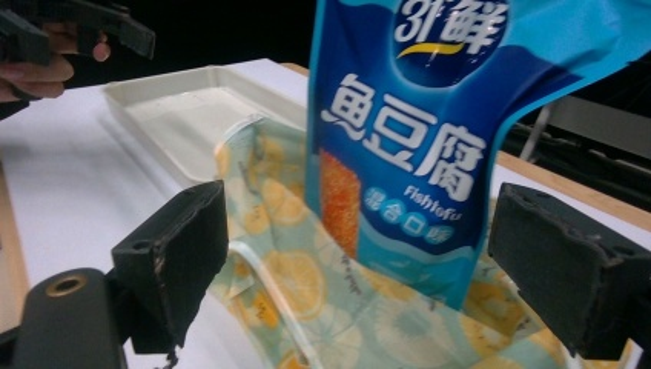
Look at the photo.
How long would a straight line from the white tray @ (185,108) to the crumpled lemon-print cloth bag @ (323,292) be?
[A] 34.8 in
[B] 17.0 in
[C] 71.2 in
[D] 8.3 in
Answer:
B
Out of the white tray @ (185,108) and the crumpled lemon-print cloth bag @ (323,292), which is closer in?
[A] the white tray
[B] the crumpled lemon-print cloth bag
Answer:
B
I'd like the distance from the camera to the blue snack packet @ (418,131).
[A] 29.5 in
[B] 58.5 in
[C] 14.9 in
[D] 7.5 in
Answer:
D
